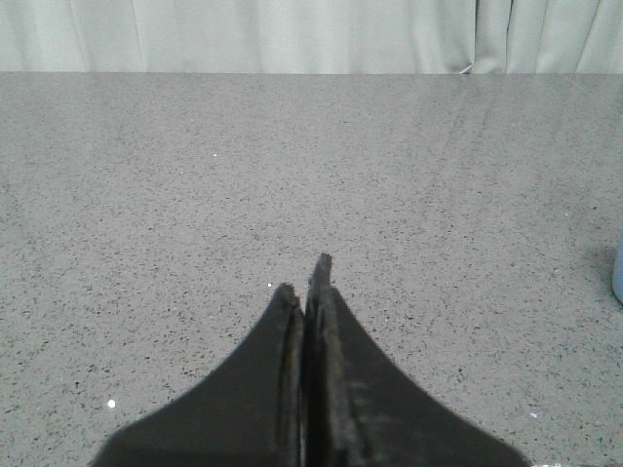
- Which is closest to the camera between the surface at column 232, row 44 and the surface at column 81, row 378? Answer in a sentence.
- Between the surface at column 232, row 44 and the surface at column 81, row 378, the one more in the foreground is the surface at column 81, row 378.
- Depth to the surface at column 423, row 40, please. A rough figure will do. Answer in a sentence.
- The distance from the camera to the surface at column 423, row 40 is 75 cm.
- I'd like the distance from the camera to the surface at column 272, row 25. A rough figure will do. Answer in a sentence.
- Looking through the camera, the surface at column 272, row 25 is about 73 cm away.
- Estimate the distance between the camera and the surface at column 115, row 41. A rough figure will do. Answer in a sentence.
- In camera coordinates, the surface at column 115, row 41 has a depth of 73 cm.
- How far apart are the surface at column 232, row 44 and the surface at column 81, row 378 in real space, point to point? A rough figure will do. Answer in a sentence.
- Measured point to point, the surface at column 232, row 44 and the surface at column 81, row 378 are 58 cm apart.
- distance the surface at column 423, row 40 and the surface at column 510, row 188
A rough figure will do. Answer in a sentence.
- The surface at column 510, row 188 lies at a distance from the surface at column 423, row 40 of about 36 cm.
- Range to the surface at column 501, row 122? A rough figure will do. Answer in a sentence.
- Along the camera's viewing axis, the surface at column 501, row 122 is 63 cm out.
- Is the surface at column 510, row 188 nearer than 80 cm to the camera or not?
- Yes.
